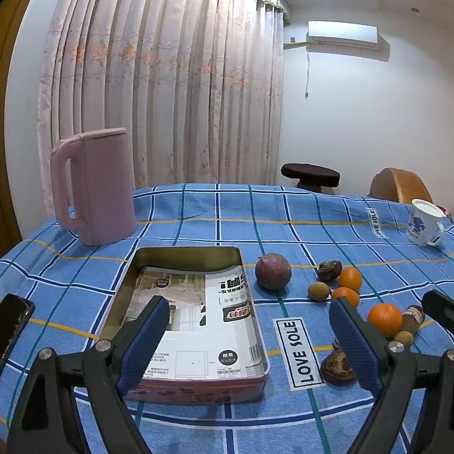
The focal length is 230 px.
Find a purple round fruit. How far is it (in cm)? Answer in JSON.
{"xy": [273, 269], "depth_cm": 28.9}
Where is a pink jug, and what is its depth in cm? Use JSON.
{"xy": [100, 177], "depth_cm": 33.8}
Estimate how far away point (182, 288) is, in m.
0.30
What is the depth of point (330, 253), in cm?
40.5
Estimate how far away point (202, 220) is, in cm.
48.3
